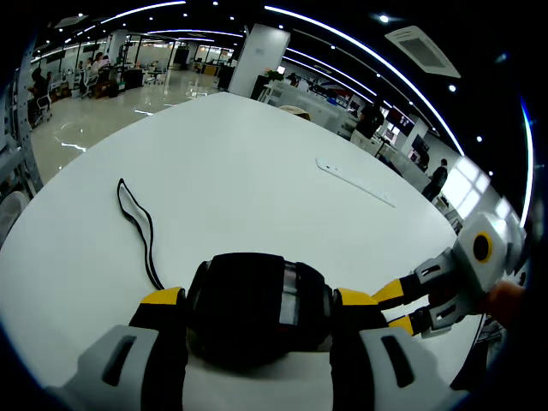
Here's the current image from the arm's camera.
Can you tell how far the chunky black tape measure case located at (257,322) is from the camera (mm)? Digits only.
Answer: 62
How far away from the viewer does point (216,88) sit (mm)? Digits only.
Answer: 4046
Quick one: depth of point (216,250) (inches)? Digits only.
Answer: 6.7
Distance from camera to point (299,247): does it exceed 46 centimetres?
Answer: nope
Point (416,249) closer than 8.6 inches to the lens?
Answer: nope
